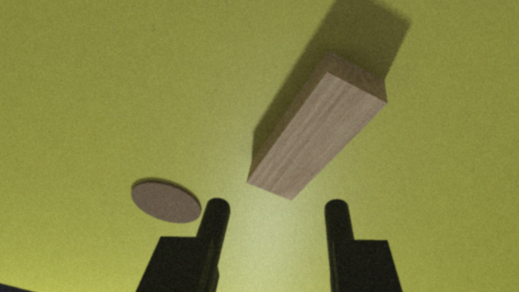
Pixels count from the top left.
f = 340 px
1. How far forward of the tool tip is the block located at (x=317, y=125), along the tool axis? Round it. Spell it out.
Eleven centimetres
2. Along the viewing direction, how far away is the coaster located at (x=166, y=202)? Round it. Spell it out.
Forty-four centimetres
3. Is the coaster located at (x=166, y=202) right of the gripper or left of it?
Left
4. How far away from the fingertips is the point at (x=444, y=27)? Round it. Spell it out.
Seventeen centimetres
5. How far must you still advance to be level with the point at (x=3, y=117)? Round it. Spell it out.
Eighteen centimetres
6. Is the point at (x=293, y=164) less than 10 centimetres from the gripper's fingertips?
No
